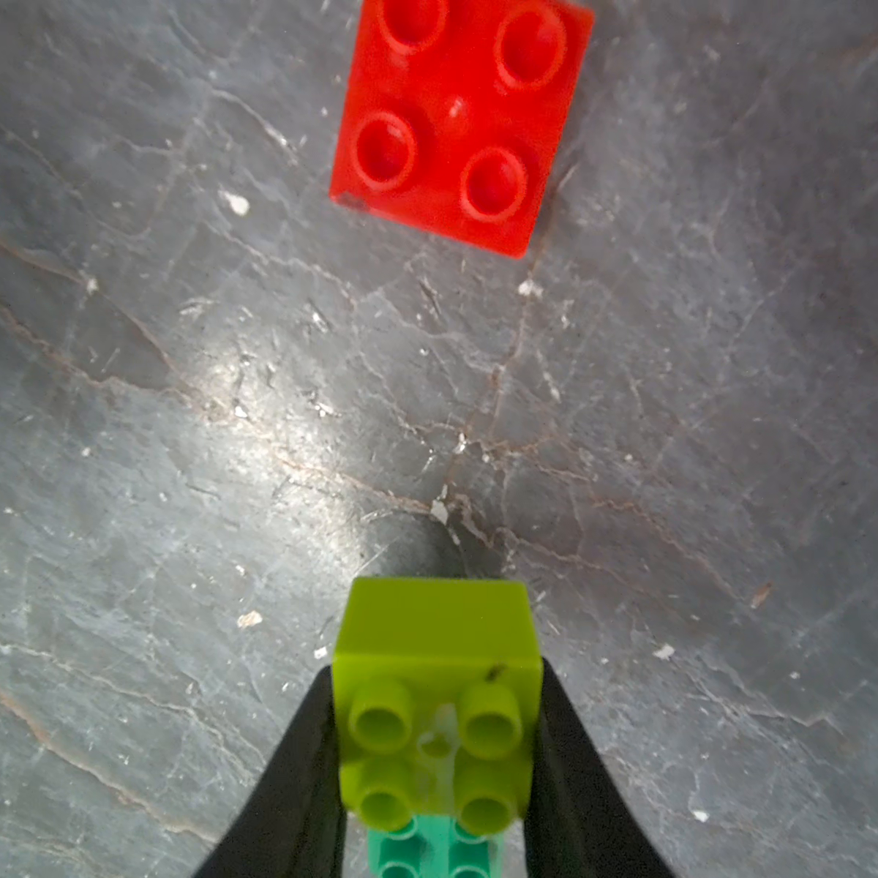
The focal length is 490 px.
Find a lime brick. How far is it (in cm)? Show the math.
Pixel: (437, 663)
Edge pixels: (334, 703), (537, 709)
Apparent size = sqrt((537 - 334)**2 + (709 - 703)**2) = 203 px
Physical size ~ 3.2 cm
Depth = focal length * physical size / apparent size = 490 * 3.2 / 203 = 7.7 cm
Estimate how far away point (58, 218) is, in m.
0.095
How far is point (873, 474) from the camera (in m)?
0.104
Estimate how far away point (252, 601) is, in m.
0.119
